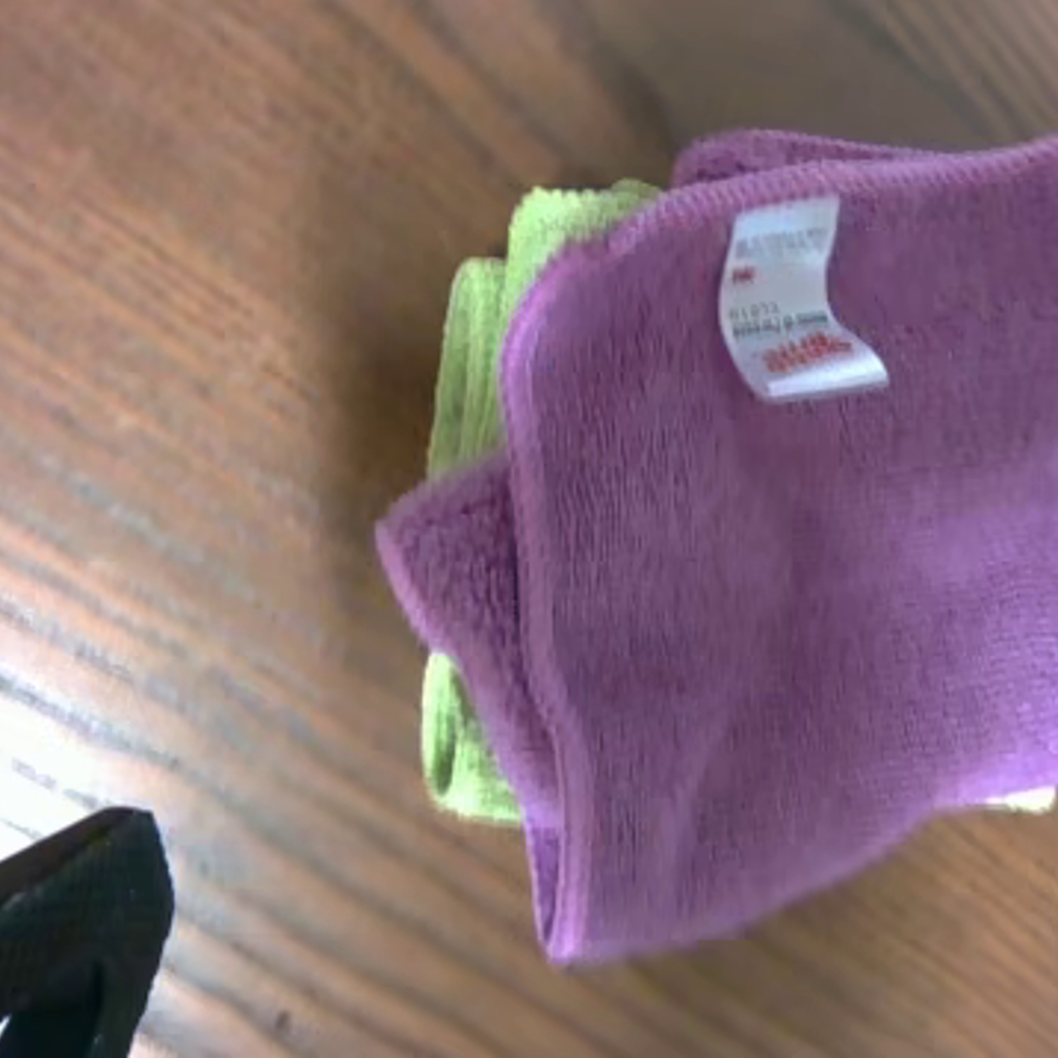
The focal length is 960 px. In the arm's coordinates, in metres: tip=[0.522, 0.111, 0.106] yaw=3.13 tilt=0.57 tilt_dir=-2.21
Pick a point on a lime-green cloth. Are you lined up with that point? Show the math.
Lime-green cloth: at (468, 781)
Going straight down, the gripper lands at: (455, 724)
Error right in the picture ≈ 0.003 m
Error up in the picture ≈ -0.011 m
Picture right, in the arm's axes = (cos(yaw), sin(yaw)) = (cos(3.13), sin(3.13)) = (-1.000, 0.012)
Picture up, in the arm's axes = (-sin(yaw), cos(yaw)) = (-0.012, -1.000)
Move = error right × picture right + error up × picture up = 0.003 × (-1.000, 0.012) + (-0.011) × (-0.012, -1.000) = (-0.003, 0.011) m
Target = tip + move = (0.522, 0.111) + (-0.003, 0.011) = (0.519, 0.122) m
Length of the move = √((-0.003)² + 0.011²) = 0.011 m
Lined up (within 0.02 m)? 0.011 < 0.02, so yes
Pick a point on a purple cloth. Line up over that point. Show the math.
Purple cloth: at (817, 619)
Going straight down, the gripper lands at: (455, 724)
Error right in the picture ≈ 0.056 m
Error up in the picture ≈ 0.019 m
Picture right, in the arm's axes = (cos(yaw), sin(yaw)) = (cos(3.13), sin(3.13)) = (-1.000, 0.012)
Picture up, in the arm's axes = (-sin(yaw), cos(yaw)) = (-0.012, -1.000)
Move = error right × picture right + error up × picture up = 0.056 × (-1.000, 0.012) + 0.019 × (-0.012, -1.000) = (-0.056, -0.018) m
Target = tip + move = (0.522, 0.111) + (-0.056, -0.018) = (0.466, 0.093) m
Length of the move = √((-0.056)² + (-0.018)²) = 0.059 m
Already lined up (within 0.02 m)? 0.059 ≥ 0.02, so no
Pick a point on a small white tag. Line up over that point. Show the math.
Small white tag: at (802, 359)
Going straight down, the gripper lands at: (455, 724)
Error right in the picture ≈ 0.050 m
Error up in the picture ≈ 0.061 m
Picture right, in the arm's axes = (cos(yaw), sin(yaw)) = (cos(3.13), sin(3.13)) = (-1.000, 0.012)
Picture up, in the arm's axes = (-sin(yaw), cos(yaw)) = (-0.012, -1.000)
Move = error right × picture right + error up × picture up = 0.050 × (-1.000, 0.012) + 0.061 × (-0.012, -1.000) = (-0.051, -0.060) m
Target = tip + move = (0.522, 0.111) + (-0.051, -0.060) = (0.471, 0.051) m
Length of the move = √((-0.051)² + (-0.060)²) = 0.079 m
Already lined up (within 0.02 m)? 0.079 ≥ 0.02, so no
